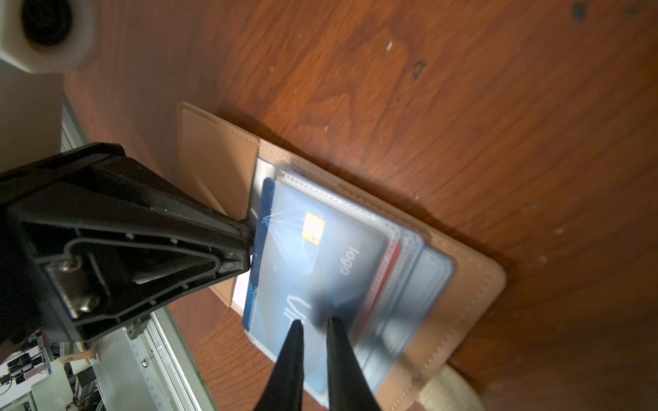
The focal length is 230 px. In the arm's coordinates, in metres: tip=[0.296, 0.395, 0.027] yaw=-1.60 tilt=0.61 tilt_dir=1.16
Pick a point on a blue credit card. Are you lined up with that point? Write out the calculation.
Blue credit card: at (305, 262)
Where the gripper would land, going straight down: (325, 317)
Gap right in the image: about -0.011 m
Gap up in the image: about 0.022 m
Image right, in the arm's axes = (cos(yaw), sin(yaw)) = (cos(-1.60), sin(-1.60)) = (-0.029, -1.000)
Image up, in the arm's axes = (-sin(yaw), cos(yaw)) = (1.000, -0.029)
Move = gap right * image right + gap up * image up = -0.011 * (-0.029, -1.000) + 0.022 * (1.000, -0.029) = (0.022, 0.010) m
New position = tip + move = (0.296, 0.395) + (0.022, 0.010) = (0.318, 0.405) m
Distance to move = sqrt(0.022^2 + 0.010^2) = 0.024 m
Lined up (within 0.02 m)? 0.024 >= 0.02, so no
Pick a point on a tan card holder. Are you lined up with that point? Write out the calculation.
Tan card holder: at (473, 285)
Where the gripper would land, going straight down: (325, 317)
Gap right in the image: about 0.051 m
Gap up in the image: about 0.032 m
Image right, in the arm's axes = (cos(yaw), sin(yaw)) = (cos(-1.60), sin(-1.60)) = (-0.029, -1.000)
Image up, in the arm's axes = (-sin(yaw), cos(yaw)) = (1.000, -0.029)
Move = gap right * image right + gap up * image up = 0.051 * (-0.029, -1.000) + 0.032 * (1.000, -0.029) = (0.031, -0.052) m
New position = tip + move = (0.296, 0.395) + (0.031, -0.052) = (0.327, 0.343) m
Distance to move = sqrt(0.031^2 + (-0.052)^2) = 0.061 m
Lined up (within 0.02 m)? 0.061 >= 0.02, so no
